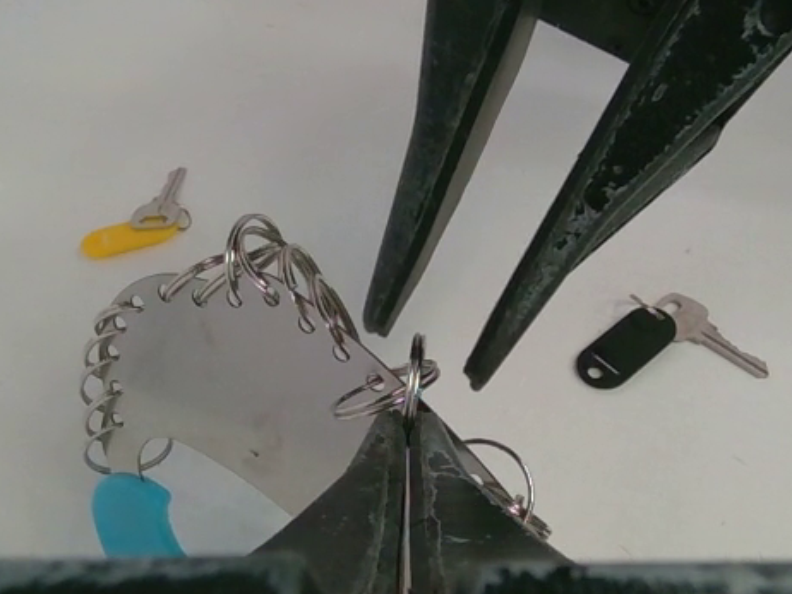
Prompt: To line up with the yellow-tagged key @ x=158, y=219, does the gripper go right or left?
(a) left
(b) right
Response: a

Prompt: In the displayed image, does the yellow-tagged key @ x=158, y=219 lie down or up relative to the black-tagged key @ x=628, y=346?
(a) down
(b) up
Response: b

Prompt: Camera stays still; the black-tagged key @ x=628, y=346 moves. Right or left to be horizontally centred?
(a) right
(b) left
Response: b

